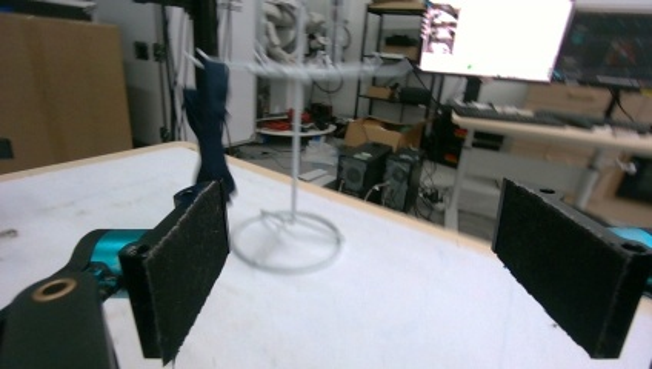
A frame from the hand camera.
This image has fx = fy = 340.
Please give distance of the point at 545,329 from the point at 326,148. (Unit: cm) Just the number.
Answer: 284
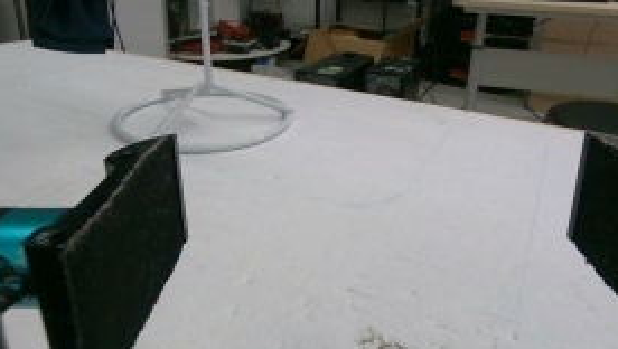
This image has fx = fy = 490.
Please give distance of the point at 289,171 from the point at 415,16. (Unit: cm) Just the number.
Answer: 312
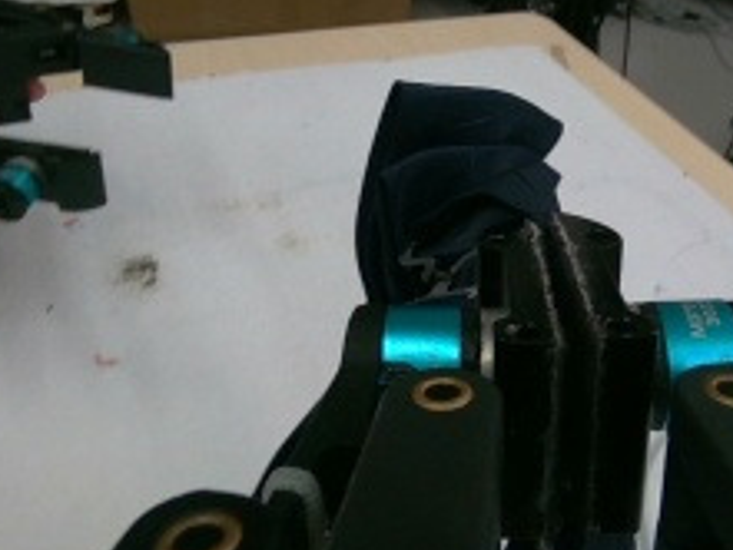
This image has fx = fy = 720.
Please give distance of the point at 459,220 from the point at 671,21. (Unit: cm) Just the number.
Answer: 263
